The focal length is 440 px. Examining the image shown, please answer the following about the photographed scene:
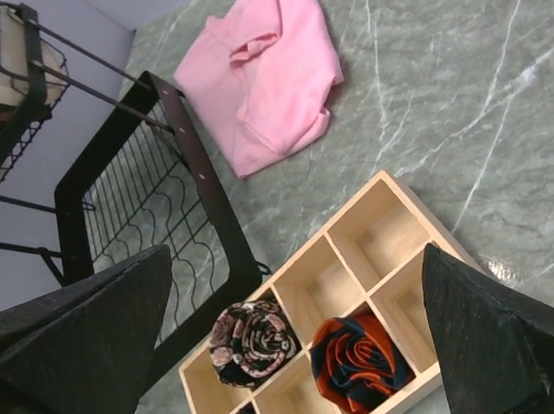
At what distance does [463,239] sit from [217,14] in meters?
0.559

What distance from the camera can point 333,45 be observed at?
0.529 m

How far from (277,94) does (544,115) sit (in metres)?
0.304

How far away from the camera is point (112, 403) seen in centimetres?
11.0

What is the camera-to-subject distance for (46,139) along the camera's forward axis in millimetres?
809

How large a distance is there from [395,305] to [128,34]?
2.776ft

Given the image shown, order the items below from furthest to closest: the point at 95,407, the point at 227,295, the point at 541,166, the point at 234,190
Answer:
the point at 234,190
the point at 227,295
the point at 541,166
the point at 95,407

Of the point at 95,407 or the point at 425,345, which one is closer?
the point at 95,407

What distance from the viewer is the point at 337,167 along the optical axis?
0.477m

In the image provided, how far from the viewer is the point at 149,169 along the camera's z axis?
2.261ft

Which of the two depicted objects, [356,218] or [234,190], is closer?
[356,218]

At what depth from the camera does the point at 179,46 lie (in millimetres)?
773

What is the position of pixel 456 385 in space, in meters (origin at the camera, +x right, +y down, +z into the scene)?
(0.046, 0.046, 0.108)

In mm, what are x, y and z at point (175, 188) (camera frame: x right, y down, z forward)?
(-143, -27, 627)

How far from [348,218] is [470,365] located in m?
0.303

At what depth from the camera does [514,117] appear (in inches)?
14.34

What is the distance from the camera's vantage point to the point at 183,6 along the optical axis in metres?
0.804

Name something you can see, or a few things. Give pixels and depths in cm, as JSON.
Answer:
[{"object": "pink cloth", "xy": [270, 66], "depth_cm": 56.0}, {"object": "wooden compartment tray", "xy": [389, 231], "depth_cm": 41.0}, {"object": "rack", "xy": [157, 193], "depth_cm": 65.2}]
